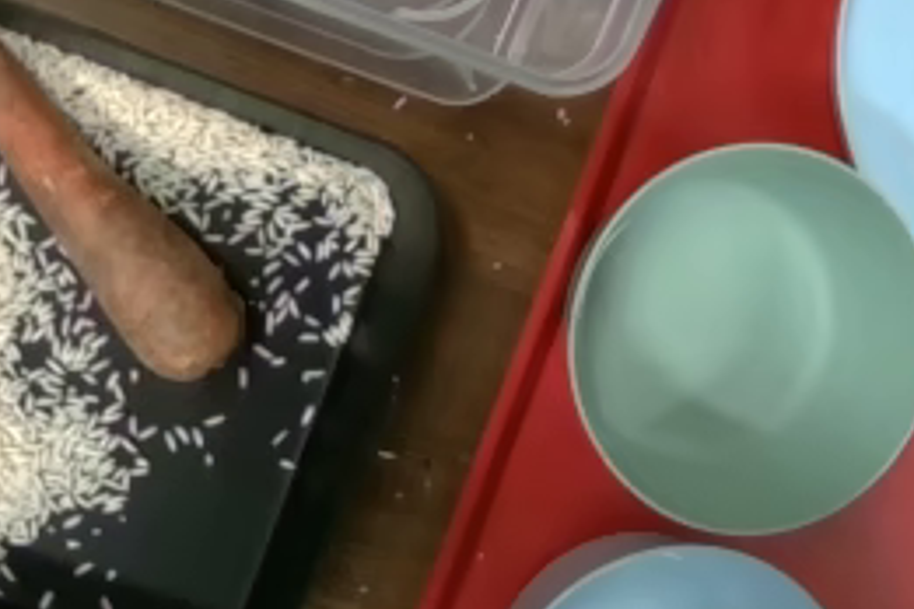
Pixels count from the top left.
<question>Would the test x < width / 2 evaluate to true for the carrot?
Options: no | yes</question>
<answer>yes</answer>
<question>With sorted(objs, key=lambda o: o.x), would the carrot appear after or before a detection at the image's centre column?
Options: before | after</question>
<answer>before</answer>
